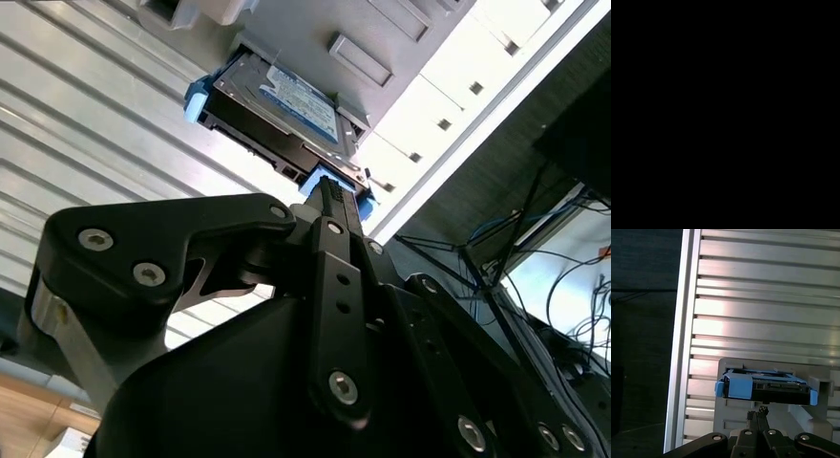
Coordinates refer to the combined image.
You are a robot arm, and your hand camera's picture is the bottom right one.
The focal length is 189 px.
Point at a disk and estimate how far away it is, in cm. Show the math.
Pixel: (767, 389)
Opposite edges: (716, 382), (817, 392)
Size in pixels = sqrt((817 - 716)^2 + (392 - 382)^2) = 101 px
Real size: about 11.2 cm
Distance = focal length * real size / size in pixels = 189 * 11.2 / 101 = 21.0 cm
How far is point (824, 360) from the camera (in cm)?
37.2
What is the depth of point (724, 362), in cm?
36.2
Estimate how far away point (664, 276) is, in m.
1.22
